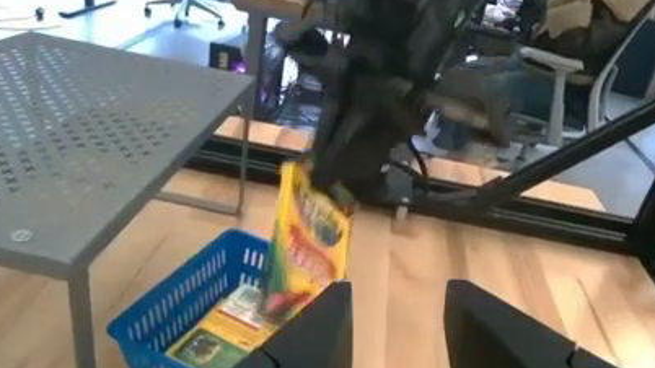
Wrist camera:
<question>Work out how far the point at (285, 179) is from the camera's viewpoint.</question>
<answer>approx. 31.9 centimetres</answer>
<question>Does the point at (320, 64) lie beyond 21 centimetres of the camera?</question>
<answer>yes</answer>
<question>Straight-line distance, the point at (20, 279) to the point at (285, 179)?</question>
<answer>approx. 28.2 centimetres</answer>
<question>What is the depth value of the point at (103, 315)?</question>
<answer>approx. 43.1 centimetres</answer>
